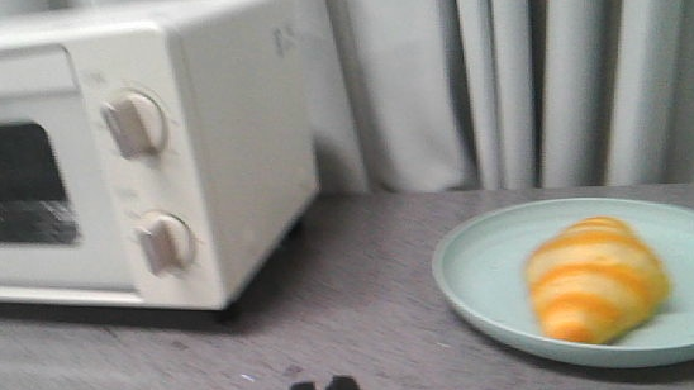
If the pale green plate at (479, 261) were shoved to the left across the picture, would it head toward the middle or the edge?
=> the middle
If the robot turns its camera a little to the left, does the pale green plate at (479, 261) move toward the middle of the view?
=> no
